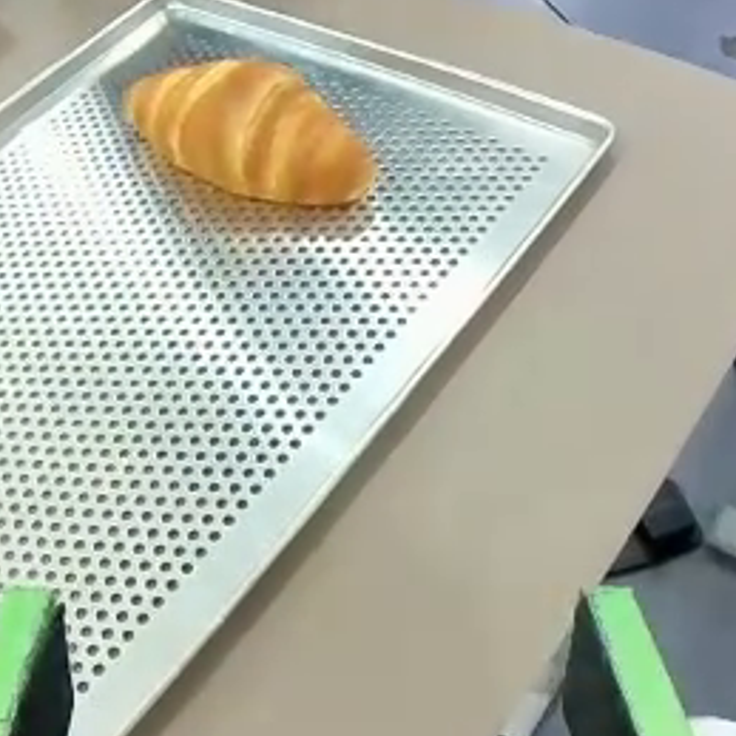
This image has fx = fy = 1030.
Determine the physical width of the bread. Roughly is fine.

~67 mm

Find the distance between the tray seen at <78, 370> and the camera. Roughly is fine.

~436 mm

How far would I have to move to get from the tray seen at <78, 370> to the bread seen at <242, 126> in a straight line? Roughly is fine.

~134 mm

